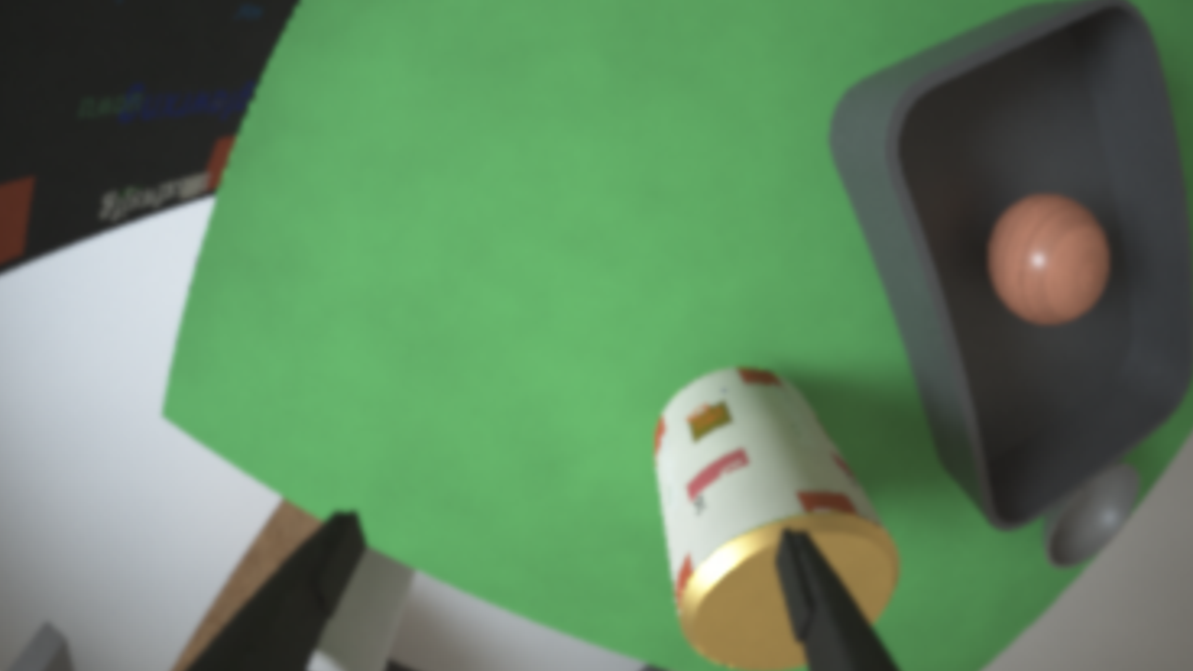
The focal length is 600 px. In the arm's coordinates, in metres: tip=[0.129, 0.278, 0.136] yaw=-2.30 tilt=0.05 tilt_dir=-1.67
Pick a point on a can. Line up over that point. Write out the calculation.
Can: pixel (740, 507)
Going straight down, the gripper lands at: (585, 286)
Error right in the image ~ 0.048 m
Error up in the image ~ -0.040 m
Image right, in the arm's axes = (cos(yaw), sin(yaw)) = (cos(-2.30), sin(-2.30)) = (-0.666, -0.746)
Image up, in the arm's axes = (-sin(yaw), cos(yaw)) = (0.746, -0.666)
Move = error right * image right + error up * image up = 0.048 * (-0.666, -0.746) + (-0.040) * (0.746, -0.666) = (-0.062, -0.009) m
New position = tip + move = (0.129, 0.278) + (-0.062, -0.009) = (0.067, 0.269) m
Distance to move = sqrt((-0.062)**2 + (-0.009)**2) = 0.063 m
Lined up before moving (within 0.02 m)? 0.063 >= 0.02, so no
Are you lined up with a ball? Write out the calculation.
Ball: pixel (1048, 260)
Going straight down, the gripper lands at: (585, 286)
Error right in the image ~ 0.179 m
Error up in the image ~ 0.030 m
Image right, in the arm's axes = (cos(yaw), sin(yaw)) = (cos(-2.30), sin(-2.30)) = (-0.666, -0.746)
Image up, in the arm's axes = (-sin(yaw), cos(yaw)) = (0.746, -0.666)
Move = error right * image right + error up * image up = 0.179 * (-0.666, -0.746) + 0.030 * (0.746, -0.666) = (-0.097, -0.154) m
New position = tip + move = (0.129, 0.278) + (-0.097, -0.154) = (0.032, 0.124) m
Distance to move = sqrt((-0.097)**2 + (-0.154)**2) = 0.182 m
Lined up (within 0.02 m)? 0.182 >= 0.02, so no
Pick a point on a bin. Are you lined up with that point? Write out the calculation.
Bin: pixel (961, 179)
Going straight down, the gripper lands at: (585, 286)
Error right in the image ~ 0.162 m
Error up in the image ~ 0.052 m
Image right, in the arm's axes = (cos(yaw), sin(yaw)) = (cos(-2.30), sin(-2.30)) = (-0.666, -0.746)
Image up, in the arm's axes = (-sin(yaw), cos(yaw)) = (0.746, -0.666)
Move = error right * image right + error up * image up = 0.162 * (-0.666, -0.746) + 0.052 * (0.746, -0.666) = (-0.069, -0.155) m
New position = tip + move = (0.129, 0.278) + (-0.069, -0.155) = (0.060, 0.123) m
Distance to move = sqrt((-0.069)**2 + (-0.155)**2) = 0.170 m
Lined up (within 0.02 m)? 0.170 >= 0.02, so no
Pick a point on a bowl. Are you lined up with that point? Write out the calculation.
Bowl: pixel (1090, 517)
Going straight down, the gripper lands at: (585, 286)
Error right in the image ~ 0.331 m
Error up in the image ~ -0.153 m
Image right, in the arm's axes = (cos(yaw), sin(yaw)) = (cos(-2.30), sin(-2.30)) = (-0.666, -0.746)
Image up, in the arm's axes = (-sin(yaw), cos(yaw)) = (0.746, -0.666)
Move = error right * image right + error up * image up = 0.331 * (-0.666, -0.746) + (-0.153) * (0.746, -0.666) = (-0.335, -0.145) m
New position = tip + move = (0.129, 0.278) + (-0.335, -0.145) = (-0.206, 0.133) m
Distance to move = sqrt((-0.335)**2 + (-0.145)**2) = 0.365 m
Lined up (within 0.02 m)? 0.365 >= 0.02, so no
